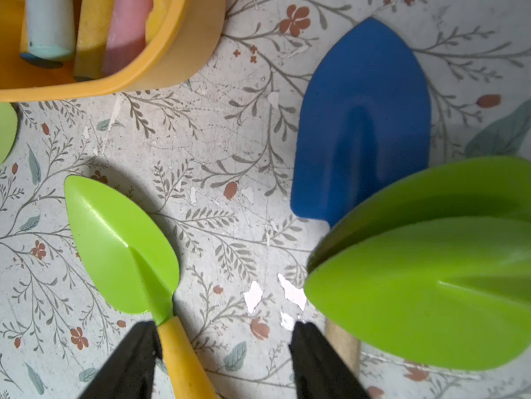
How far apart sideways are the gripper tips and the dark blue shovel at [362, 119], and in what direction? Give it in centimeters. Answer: 6.7 centimeters right
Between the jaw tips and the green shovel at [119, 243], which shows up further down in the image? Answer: The jaw tips
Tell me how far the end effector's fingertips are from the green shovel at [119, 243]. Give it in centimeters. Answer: 13.9 centimeters
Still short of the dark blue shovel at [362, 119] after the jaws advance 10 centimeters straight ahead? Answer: Nope
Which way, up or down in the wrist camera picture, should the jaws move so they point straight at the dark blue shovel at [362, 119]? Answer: Up
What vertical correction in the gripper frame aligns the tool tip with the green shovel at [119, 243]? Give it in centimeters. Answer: 5.1 centimeters down
